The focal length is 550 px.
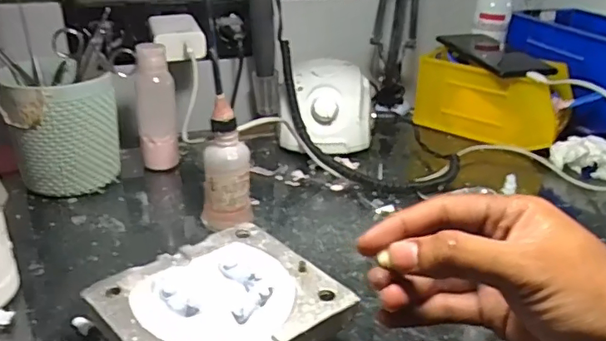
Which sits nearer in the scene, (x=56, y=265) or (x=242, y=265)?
(x=242, y=265)

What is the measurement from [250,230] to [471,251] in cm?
18.8

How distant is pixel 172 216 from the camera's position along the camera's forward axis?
0.486 m

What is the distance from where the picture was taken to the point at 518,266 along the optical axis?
0.240m

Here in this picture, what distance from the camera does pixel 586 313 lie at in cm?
23.0

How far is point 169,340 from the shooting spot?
0.297 metres

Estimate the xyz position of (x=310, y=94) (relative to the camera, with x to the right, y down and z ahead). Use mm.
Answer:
(8, -82, 589)

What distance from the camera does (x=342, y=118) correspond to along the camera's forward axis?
23.07 inches

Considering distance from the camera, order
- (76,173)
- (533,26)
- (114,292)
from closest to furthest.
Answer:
(114,292) → (76,173) → (533,26)

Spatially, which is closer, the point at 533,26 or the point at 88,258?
the point at 88,258

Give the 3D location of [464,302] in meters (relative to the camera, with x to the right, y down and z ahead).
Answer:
(0.087, 0.071, 0.293)

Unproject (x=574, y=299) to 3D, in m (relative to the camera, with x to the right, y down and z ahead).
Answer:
(0.115, 0.055, 0.232)

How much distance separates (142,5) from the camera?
2.000 feet

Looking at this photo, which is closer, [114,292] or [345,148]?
[114,292]

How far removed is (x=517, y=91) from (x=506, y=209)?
0.374 m

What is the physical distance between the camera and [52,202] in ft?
1.632

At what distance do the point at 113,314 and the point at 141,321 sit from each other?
0.057ft

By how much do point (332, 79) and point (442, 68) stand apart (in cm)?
14.1

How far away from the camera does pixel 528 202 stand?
0.275 meters

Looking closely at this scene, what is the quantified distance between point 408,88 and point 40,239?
1.611 feet

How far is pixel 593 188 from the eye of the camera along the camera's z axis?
565 mm

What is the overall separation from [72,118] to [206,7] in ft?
0.771

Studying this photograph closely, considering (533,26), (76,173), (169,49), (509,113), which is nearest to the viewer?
(76,173)
